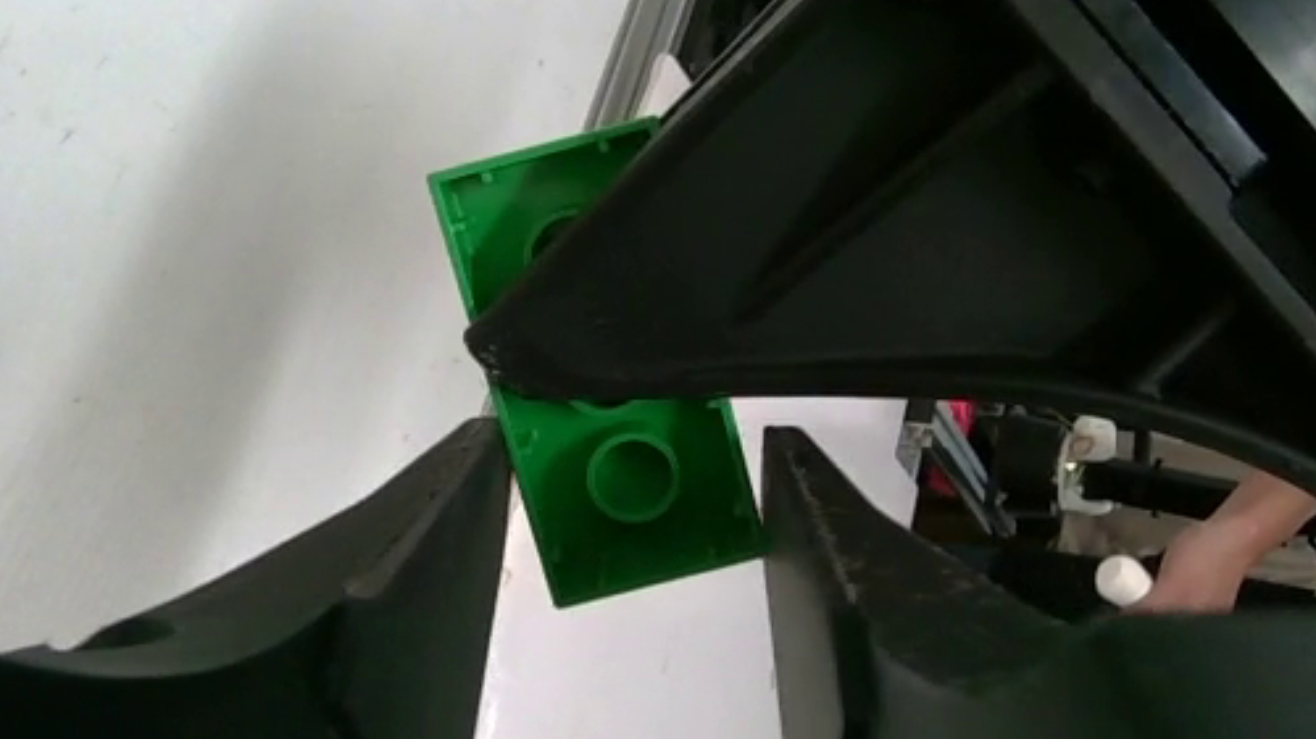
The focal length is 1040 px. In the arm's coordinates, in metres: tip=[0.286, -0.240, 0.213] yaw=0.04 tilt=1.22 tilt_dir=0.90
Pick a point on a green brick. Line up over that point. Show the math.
Green brick: pixel (632, 490)
Going straight down, the gripper lands at: (632, 447)
Offset right in the picture ≈ -0.006 m
Offset up in the picture ≈ -0.005 m
Picture right, in the arm's axes = (cos(yaw), sin(yaw)) = (cos(0.04), sin(0.04)) = (0.999, 0.040)
Picture up, in the arm's axes = (-sin(yaw), cos(yaw)) = (-0.040, 0.999)
Move = offset right × picture right + offset up × picture up = -0.006 × (0.999, 0.040) + (-0.005) × (-0.040, 0.999) = (-0.006, -0.005) m
New position = tip + move = (0.286, -0.240) + (-0.006, -0.005) = (0.280, -0.245) m
Length of the move = √((-0.006)² + (-0.005)²) = 0.008 m
Lined up before the move (within 0.02 m)? 0.008 < 0.02, so yes
